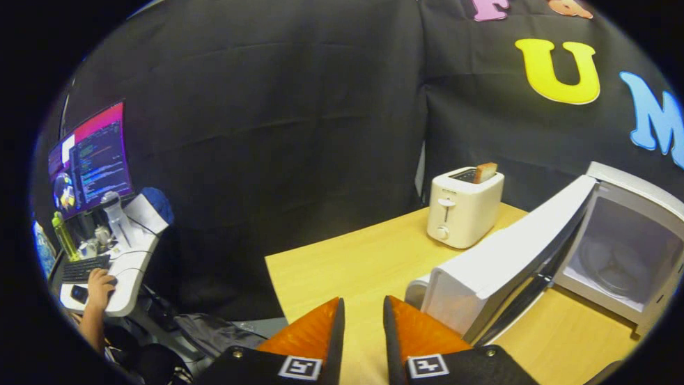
From where this photo was taken, how far away is the point at column 222, row 122 (millimeters)? Answer: 643 mm.
Camera distance of the point at column 416, row 47 (millimeters)? Answer: 786 mm.
If you stretched a string from the point at column 373, row 287 straight to the point at column 354, row 250, how long would it be (millimeters)? Answer: 138 mm.
Estimate the distance from the camera to the point at column 352, row 276. Report lengths in millimeters. Answer: 401 mm.
What is the depth value of the point at column 354, row 250 (millimeters)? Answer: 493 mm.
